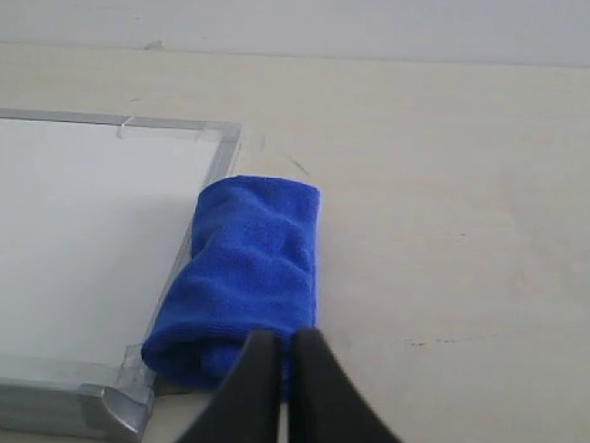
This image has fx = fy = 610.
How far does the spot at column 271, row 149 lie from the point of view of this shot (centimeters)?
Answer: 51
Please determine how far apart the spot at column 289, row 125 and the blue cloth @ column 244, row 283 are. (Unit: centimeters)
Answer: 25
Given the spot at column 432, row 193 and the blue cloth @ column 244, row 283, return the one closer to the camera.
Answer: blue cloth @ column 244, row 283
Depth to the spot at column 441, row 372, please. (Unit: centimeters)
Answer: 33
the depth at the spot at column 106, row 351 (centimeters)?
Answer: 33
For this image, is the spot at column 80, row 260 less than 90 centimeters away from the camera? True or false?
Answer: True.
